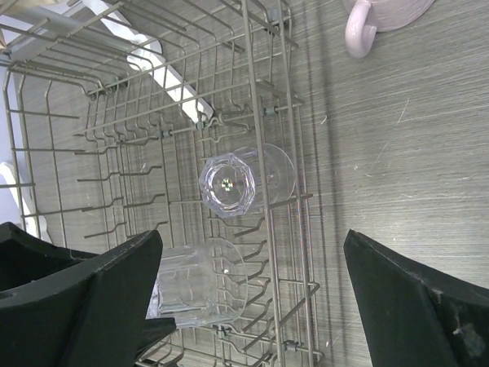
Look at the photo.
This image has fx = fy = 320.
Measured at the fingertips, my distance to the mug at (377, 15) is 293 mm.
